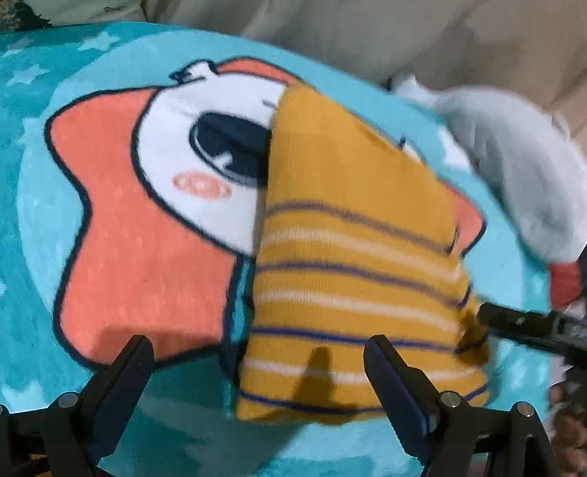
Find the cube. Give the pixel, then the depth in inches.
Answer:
The camera can't see the cube from here.
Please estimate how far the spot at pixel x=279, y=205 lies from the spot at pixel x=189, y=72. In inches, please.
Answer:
Going straight from the spot at pixel x=279, y=205 to the spot at pixel x=189, y=72 covers 8.5 inches.
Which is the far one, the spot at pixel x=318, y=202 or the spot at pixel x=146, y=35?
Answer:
Comparing the spot at pixel x=318, y=202 with the spot at pixel x=146, y=35, the object at greater depth is the spot at pixel x=146, y=35.
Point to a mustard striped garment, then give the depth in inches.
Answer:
x=355, y=270, 7.2 inches
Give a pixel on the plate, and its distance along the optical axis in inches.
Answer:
This photo doesn't show any plate.
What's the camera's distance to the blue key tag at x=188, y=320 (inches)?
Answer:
I can't spot any blue key tag.
